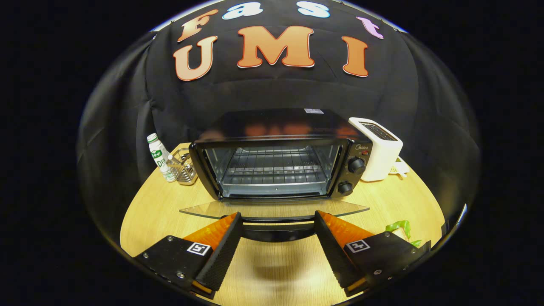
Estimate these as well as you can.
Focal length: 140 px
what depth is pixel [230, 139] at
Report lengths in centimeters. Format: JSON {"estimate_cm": 21.5}
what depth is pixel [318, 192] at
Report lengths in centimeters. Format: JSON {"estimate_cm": 31.0}
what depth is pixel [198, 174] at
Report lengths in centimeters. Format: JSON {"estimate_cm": 24.4}
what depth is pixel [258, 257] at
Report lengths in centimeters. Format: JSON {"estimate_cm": 20.6}
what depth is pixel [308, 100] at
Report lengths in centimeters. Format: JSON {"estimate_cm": 58.3}
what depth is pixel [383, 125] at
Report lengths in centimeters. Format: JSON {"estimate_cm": 63.2}
